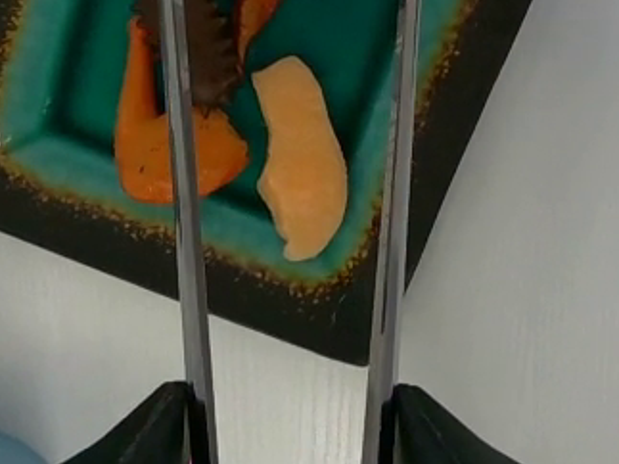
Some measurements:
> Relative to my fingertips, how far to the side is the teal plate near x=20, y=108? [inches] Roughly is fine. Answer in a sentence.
To be in line with the teal plate near x=20, y=108, the fingertips should slide 4 in left.
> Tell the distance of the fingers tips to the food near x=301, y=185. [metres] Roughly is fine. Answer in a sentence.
Measured from the fingertips, the food near x=301, y=185 is 0.16 m away.
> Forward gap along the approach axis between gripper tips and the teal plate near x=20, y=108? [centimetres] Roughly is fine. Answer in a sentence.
The gripper's remaining advance to be level with the teal plate near x=20, y=108 is 18 cm.
